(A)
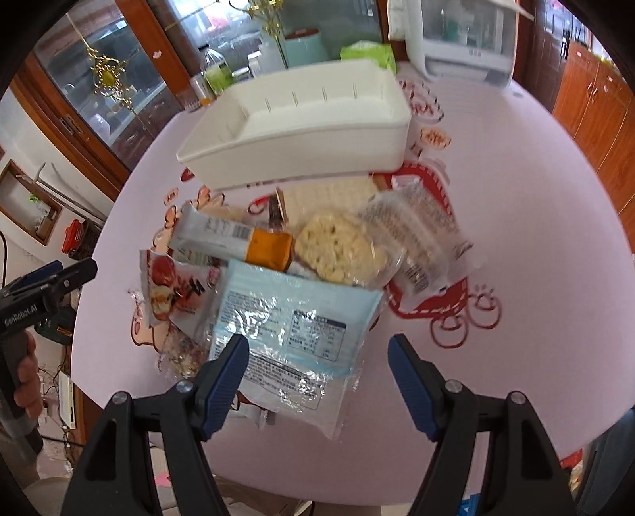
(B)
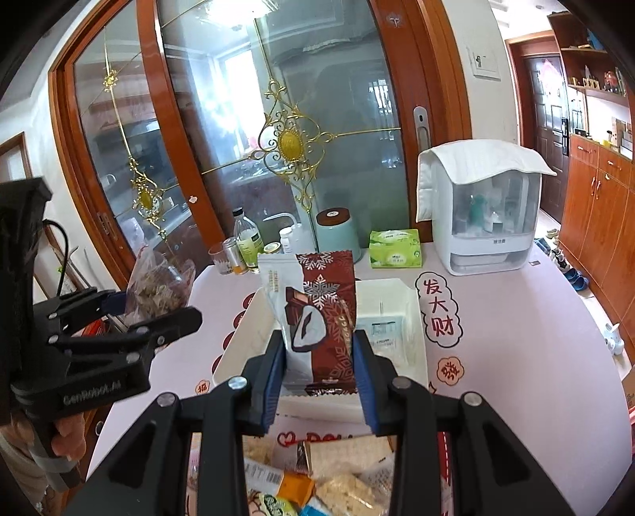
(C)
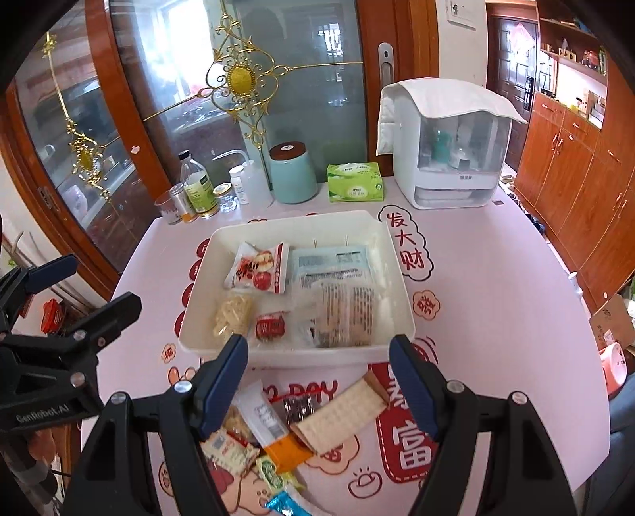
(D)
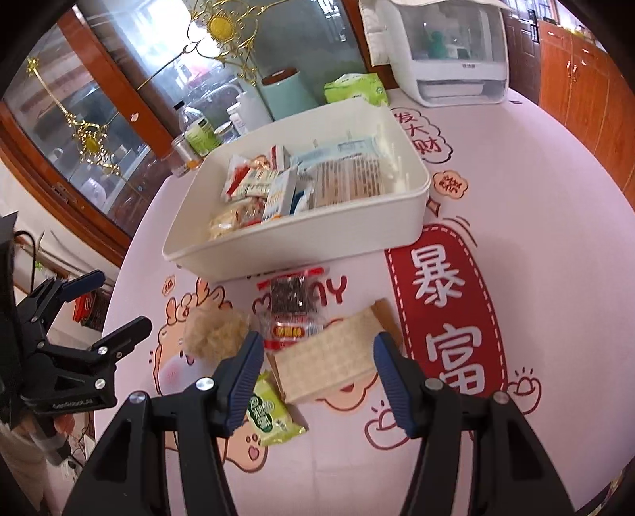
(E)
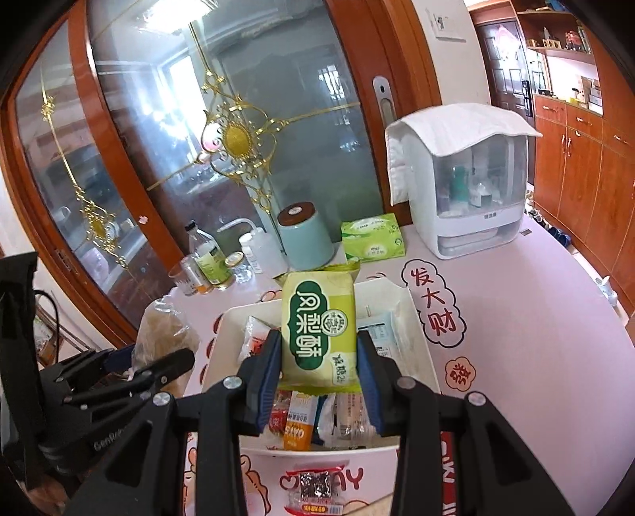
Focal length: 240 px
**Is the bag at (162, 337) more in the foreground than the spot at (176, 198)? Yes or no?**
Yes.

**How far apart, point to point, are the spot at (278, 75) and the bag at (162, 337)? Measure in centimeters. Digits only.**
52.5

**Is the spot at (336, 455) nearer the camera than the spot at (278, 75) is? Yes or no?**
Yes.

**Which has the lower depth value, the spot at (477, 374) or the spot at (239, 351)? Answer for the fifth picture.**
spot at (477, 374)

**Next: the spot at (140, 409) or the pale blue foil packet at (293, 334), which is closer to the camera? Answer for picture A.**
spot at (140, 409)

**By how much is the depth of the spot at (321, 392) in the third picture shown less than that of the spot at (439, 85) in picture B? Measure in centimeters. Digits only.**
8.2

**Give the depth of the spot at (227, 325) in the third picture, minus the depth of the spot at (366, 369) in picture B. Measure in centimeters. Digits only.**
27.2

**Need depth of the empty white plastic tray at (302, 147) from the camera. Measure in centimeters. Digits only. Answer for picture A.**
25.1

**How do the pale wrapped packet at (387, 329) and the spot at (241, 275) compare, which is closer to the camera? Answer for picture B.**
pale wrapped packet at (387, 329)

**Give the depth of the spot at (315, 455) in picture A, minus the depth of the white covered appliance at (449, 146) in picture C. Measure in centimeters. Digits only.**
-21.4

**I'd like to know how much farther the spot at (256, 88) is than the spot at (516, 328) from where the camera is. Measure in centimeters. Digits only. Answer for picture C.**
13.0

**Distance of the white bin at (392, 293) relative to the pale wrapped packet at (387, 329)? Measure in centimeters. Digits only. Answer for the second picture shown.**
7.2

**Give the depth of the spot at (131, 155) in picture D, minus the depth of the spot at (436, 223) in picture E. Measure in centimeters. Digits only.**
79.0

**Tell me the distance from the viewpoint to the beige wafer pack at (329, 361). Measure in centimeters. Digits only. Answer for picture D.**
20.2

